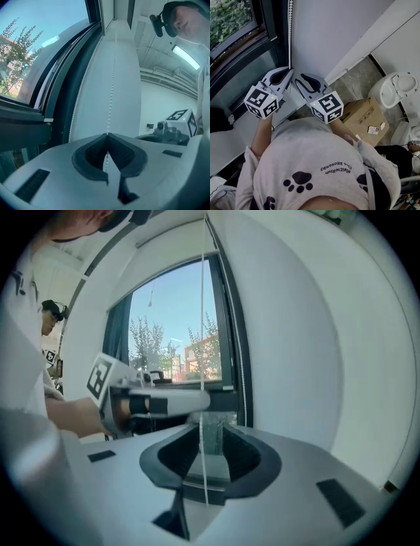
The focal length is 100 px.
The surface at <158, 425> is at a depth of 0.136 meters.
From where the picture was taken, the surface at <156, 305> is about 0.457 meters away.
Between the surface at <182, 395> and the surface at <135, 359>, the one more in the foreground is the surface at <182, 395>.
Between the surface at <159, 425> and the surface at <189, 319>, the object deeper in the scene is the surface at <189, 319>.
The surface at <249, 388> is at a depth of 0.243 meters.
